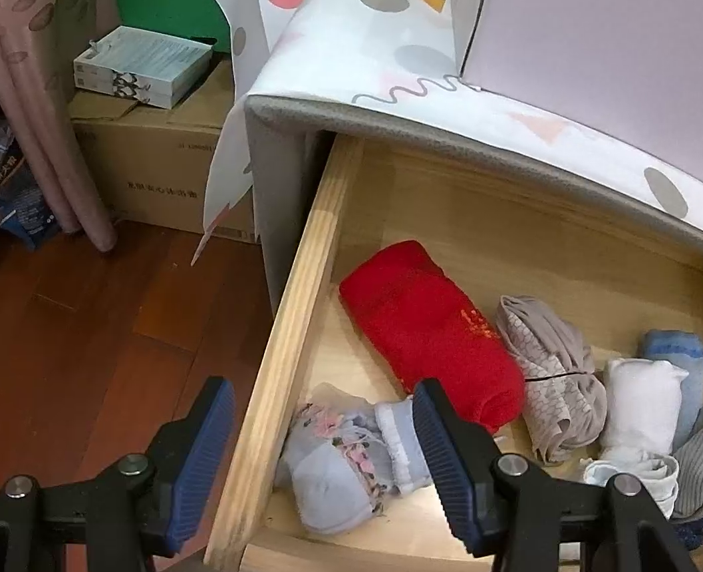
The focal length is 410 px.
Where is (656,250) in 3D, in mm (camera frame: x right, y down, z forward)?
(304, -32, 323)

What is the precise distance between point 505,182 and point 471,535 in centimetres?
30.1

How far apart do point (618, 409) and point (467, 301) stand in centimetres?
12.8

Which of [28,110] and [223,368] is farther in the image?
[223,368]

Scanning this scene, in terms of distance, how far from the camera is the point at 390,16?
0.648 ft

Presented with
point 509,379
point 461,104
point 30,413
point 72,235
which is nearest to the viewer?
point 461,104

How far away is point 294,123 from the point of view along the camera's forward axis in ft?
0.543

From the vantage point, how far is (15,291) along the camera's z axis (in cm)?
55.9

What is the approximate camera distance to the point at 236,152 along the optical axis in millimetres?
203

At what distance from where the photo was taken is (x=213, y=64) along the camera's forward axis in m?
0.528

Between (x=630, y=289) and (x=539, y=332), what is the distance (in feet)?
0.530

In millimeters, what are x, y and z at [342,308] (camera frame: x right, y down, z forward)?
(-6, 15, 266)

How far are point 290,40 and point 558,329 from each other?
0.221 m

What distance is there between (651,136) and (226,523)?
0.270m

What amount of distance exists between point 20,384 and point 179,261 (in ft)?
1.159

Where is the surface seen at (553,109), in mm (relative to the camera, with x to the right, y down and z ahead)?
(101, -85, 170)

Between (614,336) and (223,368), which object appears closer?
(614,336)

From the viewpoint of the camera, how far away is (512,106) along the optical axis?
169mm

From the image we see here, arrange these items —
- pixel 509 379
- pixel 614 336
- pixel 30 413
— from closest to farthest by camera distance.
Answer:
pixel 509 379 → pixel 614 336 → pixel 30 413

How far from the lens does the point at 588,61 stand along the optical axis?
0.142 metres

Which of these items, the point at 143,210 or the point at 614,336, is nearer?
the point at 614,336

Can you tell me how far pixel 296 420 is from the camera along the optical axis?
0.213 m

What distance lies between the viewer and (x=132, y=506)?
0.061 m
